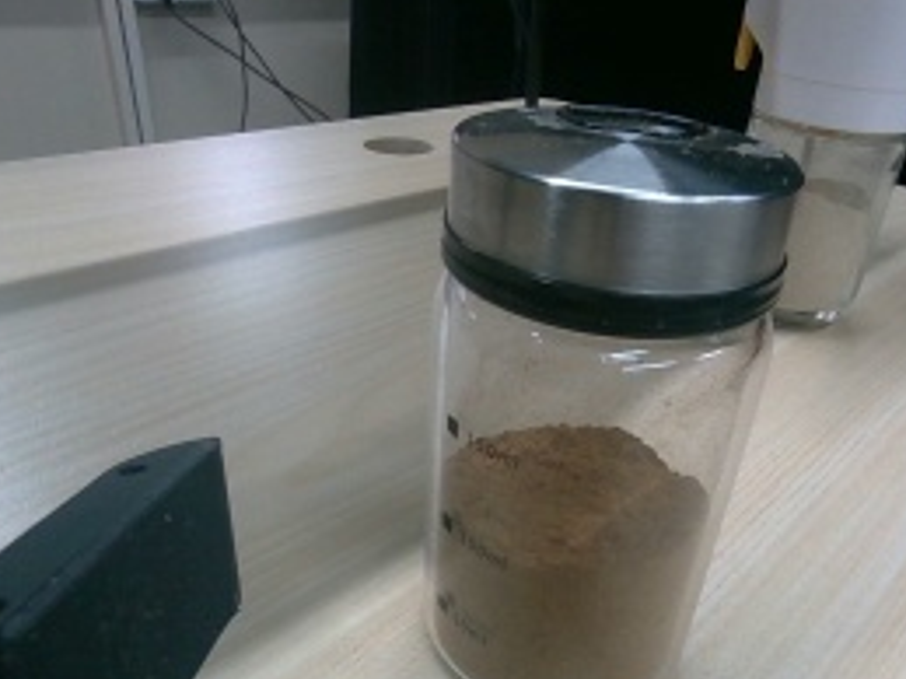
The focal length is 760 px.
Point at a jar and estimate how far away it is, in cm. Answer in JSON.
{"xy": [617, 208], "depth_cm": 10.9}
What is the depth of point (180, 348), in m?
0.261
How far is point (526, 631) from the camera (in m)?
0.147
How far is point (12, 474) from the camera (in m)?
0.197
